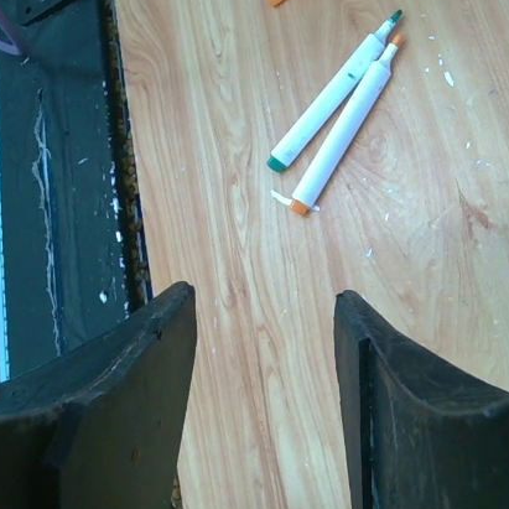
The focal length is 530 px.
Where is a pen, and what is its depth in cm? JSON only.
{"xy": [342, 83], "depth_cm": 29.5}
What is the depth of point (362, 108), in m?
0.291
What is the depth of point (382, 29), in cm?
29.0
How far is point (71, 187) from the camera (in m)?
0.393
